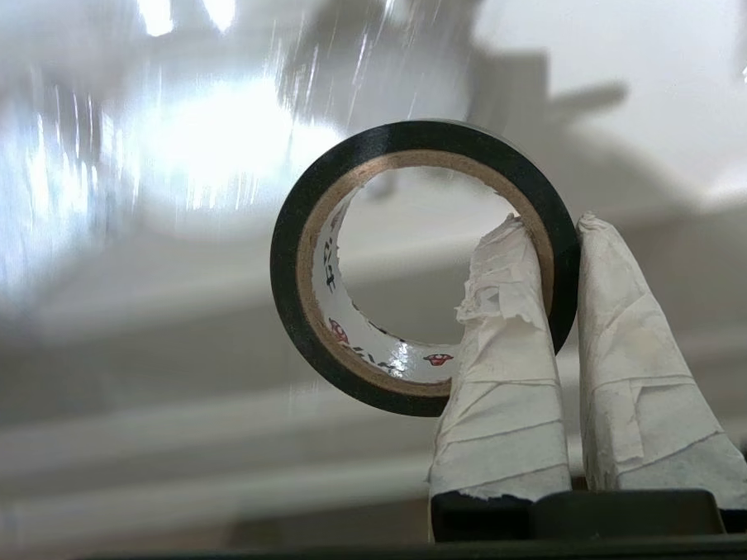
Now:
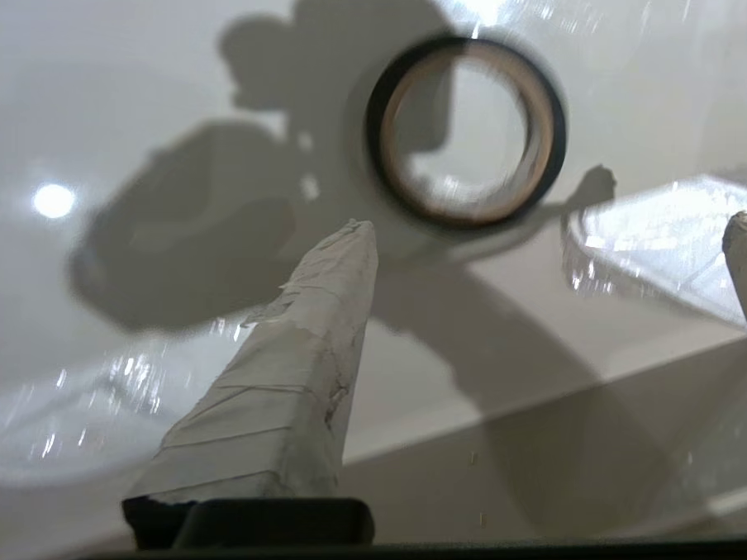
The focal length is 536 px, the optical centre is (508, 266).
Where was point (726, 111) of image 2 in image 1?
out of view
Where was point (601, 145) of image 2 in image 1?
out of view
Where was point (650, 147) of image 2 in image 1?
out of view
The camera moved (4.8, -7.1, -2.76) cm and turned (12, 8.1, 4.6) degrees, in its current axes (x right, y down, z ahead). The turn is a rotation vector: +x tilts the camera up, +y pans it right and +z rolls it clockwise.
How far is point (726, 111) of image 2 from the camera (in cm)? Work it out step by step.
Match in image 1: out of view, so can't triangulate
Depth by eye ~ 37.1 cm
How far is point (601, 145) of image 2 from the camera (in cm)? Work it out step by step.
Match in image 1: out of view, so can't triangulate
Depth by eye ~ 37.1 cm
